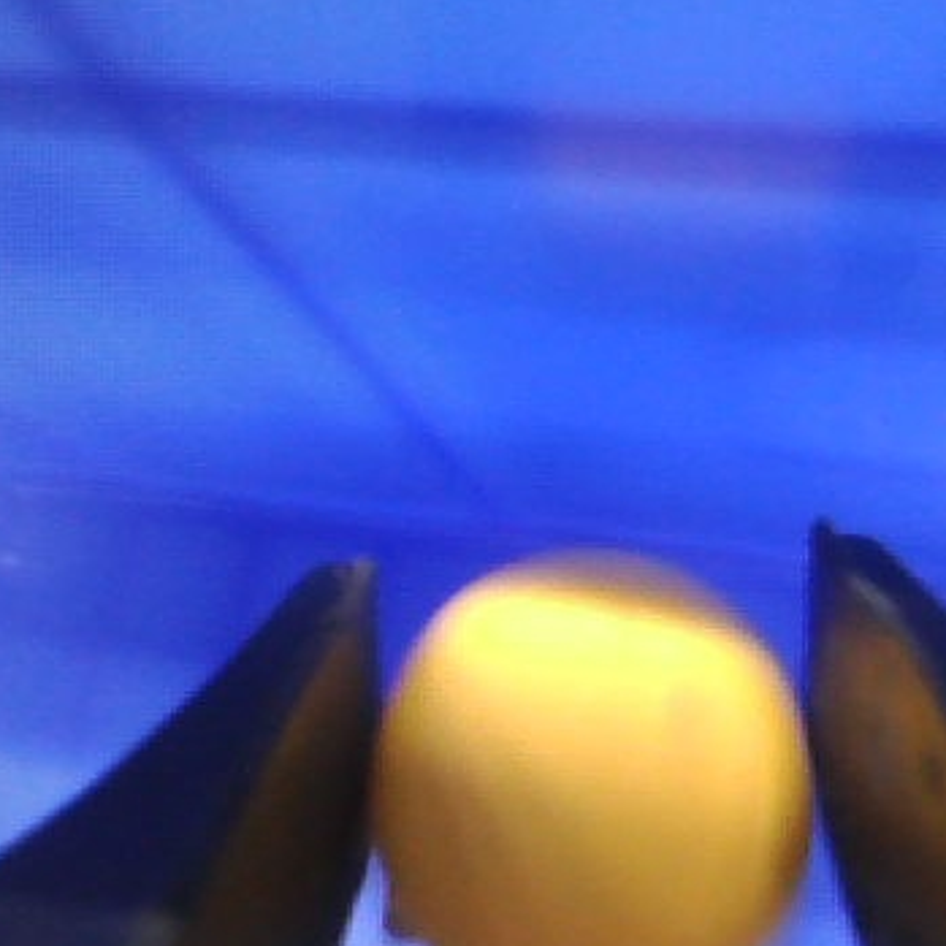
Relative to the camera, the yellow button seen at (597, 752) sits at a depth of one hundred two millimetres.
